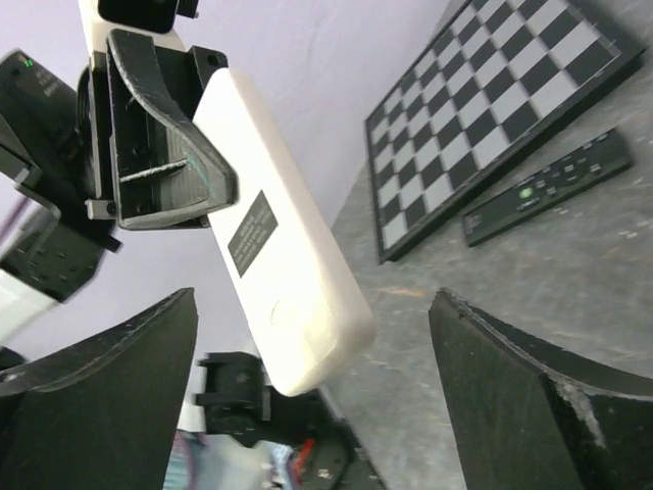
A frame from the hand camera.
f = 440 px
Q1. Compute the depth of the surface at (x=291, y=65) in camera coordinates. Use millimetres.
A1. ~719 millimetres

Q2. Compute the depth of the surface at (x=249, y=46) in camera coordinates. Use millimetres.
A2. ~696 millimetres

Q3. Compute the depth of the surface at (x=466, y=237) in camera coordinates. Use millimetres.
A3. ~431 millimetres

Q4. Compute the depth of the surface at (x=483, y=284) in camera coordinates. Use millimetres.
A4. ~408 millimetres

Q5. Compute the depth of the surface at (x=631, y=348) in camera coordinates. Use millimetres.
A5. ~283 millimetres

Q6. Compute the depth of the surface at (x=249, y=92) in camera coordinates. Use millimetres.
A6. ~178 millimetres

